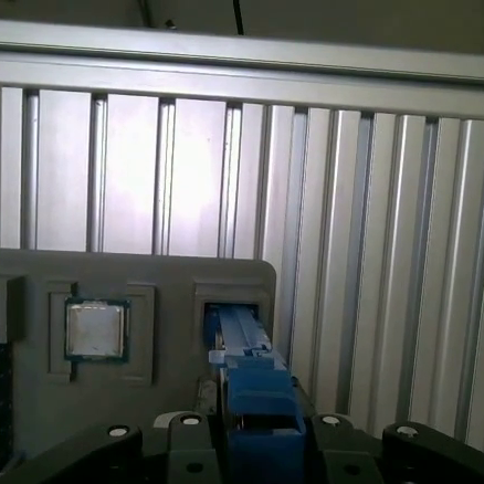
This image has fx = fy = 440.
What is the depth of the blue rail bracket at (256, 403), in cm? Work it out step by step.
True size ≈ 2.1 cm
Edges: (226, 408), (296, 397)
Apparent size = sqrt((296 - 226)^2 + (408 - 397)^2) = 71 px
Depth = focal length * true size / apparent size = 440 * 2.1 / 71 = 13.0 cm
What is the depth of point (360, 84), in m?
0.258
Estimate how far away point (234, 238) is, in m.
0.263
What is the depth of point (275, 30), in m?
0.280
